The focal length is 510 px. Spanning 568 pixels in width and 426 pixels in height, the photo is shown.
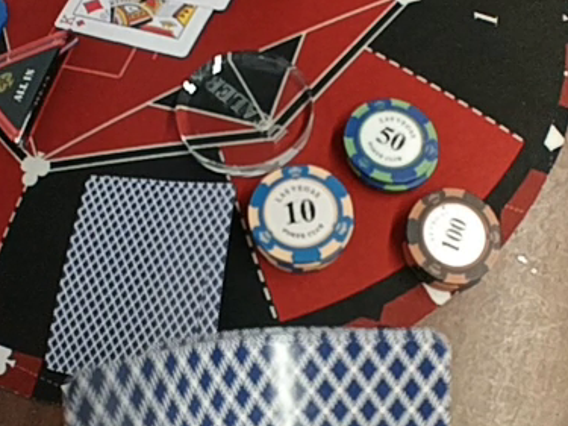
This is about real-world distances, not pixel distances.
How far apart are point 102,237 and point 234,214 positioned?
5.7 centimetres

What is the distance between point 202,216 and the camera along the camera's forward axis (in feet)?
0.677

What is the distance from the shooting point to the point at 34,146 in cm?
22.4

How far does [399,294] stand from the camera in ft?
0.642

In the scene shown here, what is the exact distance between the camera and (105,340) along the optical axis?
0.192 meters

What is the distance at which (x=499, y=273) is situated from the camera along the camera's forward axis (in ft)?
0.652

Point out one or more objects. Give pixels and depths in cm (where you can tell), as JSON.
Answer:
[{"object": "face-down card", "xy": [143, 267], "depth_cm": 20.1}, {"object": "black all-in triangle", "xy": [14, 82], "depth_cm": 23.2}, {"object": "clear disc", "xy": [244, 111]}]

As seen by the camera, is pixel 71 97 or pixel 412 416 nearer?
pixel 412 416

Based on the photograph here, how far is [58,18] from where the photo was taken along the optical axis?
0.250 metres

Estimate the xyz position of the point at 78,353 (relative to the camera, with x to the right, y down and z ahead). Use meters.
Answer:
(-0.083, 0.056, 0.188)

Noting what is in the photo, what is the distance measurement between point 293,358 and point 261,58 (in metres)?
0.192

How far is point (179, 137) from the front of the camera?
22.2cm

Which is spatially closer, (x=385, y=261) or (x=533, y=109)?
(x=385, y=261)

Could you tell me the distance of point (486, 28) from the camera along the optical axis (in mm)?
241

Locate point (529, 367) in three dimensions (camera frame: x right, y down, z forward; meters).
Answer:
(0.100, 0.063, 0.185)

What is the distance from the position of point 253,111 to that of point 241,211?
4.5 cm

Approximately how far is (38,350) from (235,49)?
0.539ft

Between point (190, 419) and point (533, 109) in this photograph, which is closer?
point (190, 419)
